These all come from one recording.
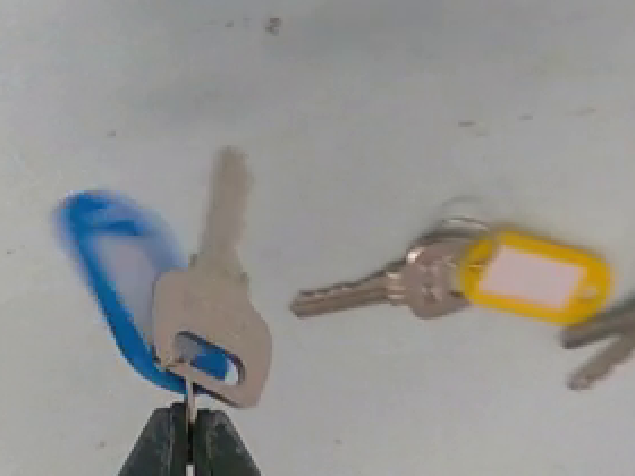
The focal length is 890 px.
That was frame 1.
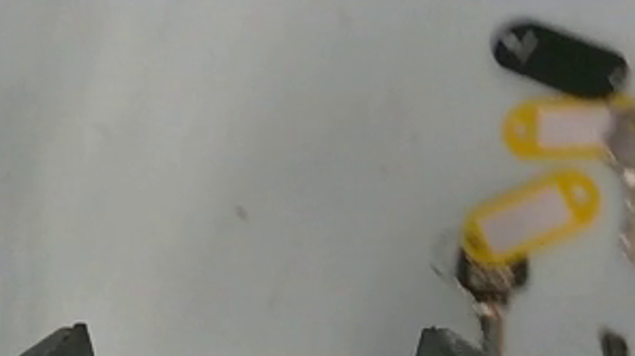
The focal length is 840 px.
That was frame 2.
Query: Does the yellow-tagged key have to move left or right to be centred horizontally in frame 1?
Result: left
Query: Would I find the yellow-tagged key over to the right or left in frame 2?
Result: right
